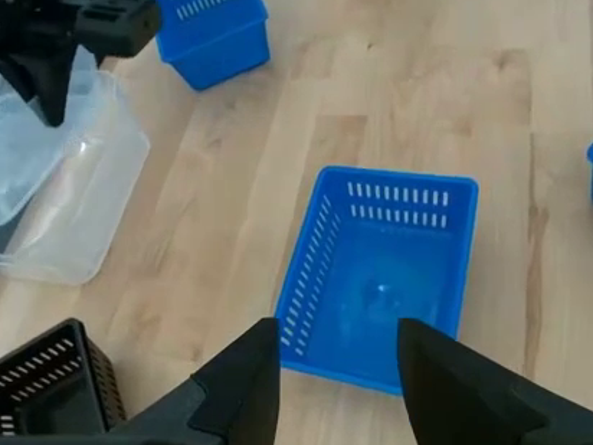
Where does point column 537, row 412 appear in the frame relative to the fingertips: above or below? Below
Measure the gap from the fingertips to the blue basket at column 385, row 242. 267 mm
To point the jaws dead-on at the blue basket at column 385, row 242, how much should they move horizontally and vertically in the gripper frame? Right: 58 mm, down: 58 mm
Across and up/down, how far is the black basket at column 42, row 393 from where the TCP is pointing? Left: 219 mm, down: 176 mm
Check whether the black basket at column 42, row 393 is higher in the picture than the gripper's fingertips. No
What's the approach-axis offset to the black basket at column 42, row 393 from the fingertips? 220 mm
